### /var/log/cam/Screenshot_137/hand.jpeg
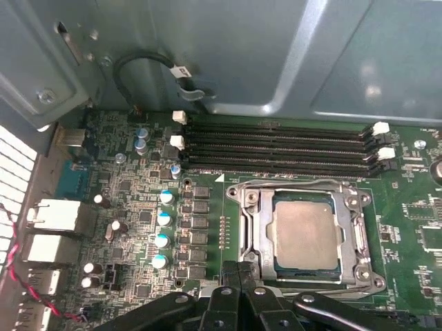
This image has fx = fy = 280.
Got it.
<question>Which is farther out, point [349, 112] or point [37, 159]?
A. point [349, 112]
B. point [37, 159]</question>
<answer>A</answer>
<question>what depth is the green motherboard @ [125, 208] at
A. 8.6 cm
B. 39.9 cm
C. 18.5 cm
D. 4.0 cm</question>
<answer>C</answer>
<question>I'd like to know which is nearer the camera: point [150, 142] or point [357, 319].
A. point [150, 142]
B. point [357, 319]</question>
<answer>B</answer>
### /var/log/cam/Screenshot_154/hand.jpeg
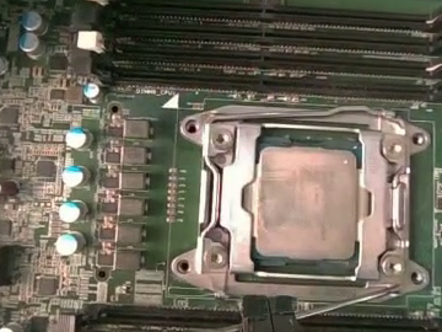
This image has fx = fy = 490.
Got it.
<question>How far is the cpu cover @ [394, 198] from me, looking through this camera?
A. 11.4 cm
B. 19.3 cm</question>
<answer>B</answer>
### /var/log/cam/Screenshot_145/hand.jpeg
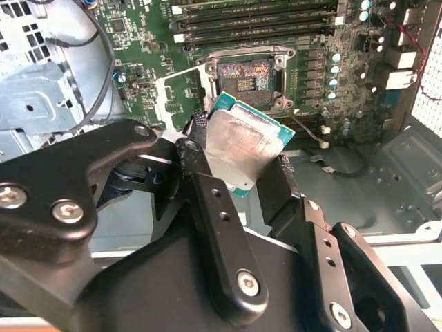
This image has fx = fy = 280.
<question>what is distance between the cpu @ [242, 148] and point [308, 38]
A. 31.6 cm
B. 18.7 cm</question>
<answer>B</answer>
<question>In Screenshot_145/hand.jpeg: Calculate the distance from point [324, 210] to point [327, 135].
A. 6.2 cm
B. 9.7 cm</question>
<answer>B</answer>
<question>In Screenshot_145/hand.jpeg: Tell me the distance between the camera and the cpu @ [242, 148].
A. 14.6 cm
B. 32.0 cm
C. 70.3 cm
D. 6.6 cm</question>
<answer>A</answer>
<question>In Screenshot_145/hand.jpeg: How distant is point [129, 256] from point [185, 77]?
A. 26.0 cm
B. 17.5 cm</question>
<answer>A</answer>
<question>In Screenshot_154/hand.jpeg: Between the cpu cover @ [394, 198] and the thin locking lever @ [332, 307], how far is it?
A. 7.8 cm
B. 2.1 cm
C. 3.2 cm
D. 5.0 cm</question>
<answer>D</answer>
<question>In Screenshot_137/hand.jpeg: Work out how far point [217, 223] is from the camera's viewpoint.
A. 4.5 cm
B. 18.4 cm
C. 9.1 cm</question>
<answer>B</answer>
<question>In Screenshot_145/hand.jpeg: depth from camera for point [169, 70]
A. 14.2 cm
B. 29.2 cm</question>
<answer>B</answer>
